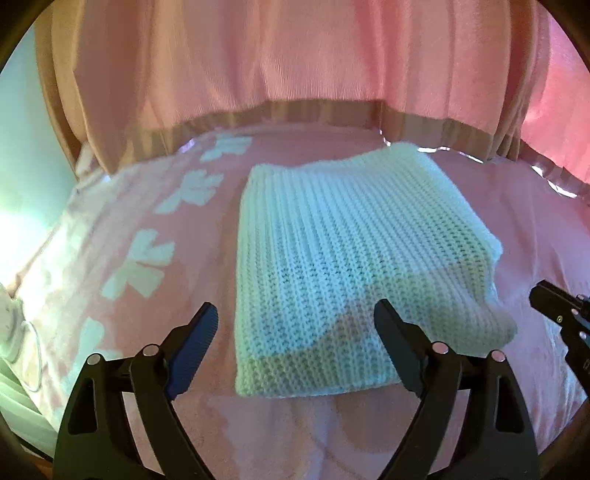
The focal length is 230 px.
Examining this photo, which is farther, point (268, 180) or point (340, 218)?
point (268, 180)

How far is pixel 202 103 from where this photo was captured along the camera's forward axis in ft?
1.17

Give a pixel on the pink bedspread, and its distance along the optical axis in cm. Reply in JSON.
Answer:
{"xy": [212, 375], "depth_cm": 15.4}

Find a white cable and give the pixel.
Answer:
(38, 354)

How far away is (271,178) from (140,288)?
0.656 ft

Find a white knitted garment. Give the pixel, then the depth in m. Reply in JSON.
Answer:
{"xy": [354, 258], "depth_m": 0.158}

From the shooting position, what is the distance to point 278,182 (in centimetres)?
24.2

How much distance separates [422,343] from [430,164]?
8.26 inches

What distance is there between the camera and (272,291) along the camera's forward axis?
0.508 ft

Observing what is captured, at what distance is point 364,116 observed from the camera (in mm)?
410

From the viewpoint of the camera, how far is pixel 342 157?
0.36 m

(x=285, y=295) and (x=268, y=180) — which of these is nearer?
(x=285, y=295)

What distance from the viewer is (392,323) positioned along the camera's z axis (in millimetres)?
91

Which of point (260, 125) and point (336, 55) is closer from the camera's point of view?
point (336, 55)

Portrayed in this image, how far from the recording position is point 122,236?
0.892 ft

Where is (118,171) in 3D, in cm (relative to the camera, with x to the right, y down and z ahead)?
(-40.2, -16.0, 39.3)

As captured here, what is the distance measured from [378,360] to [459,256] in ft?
0.31

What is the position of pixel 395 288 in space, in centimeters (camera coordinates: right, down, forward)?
(6.7, 3.1, 13.7)

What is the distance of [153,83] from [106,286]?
373 millimetres

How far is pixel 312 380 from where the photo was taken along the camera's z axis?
0.12 m
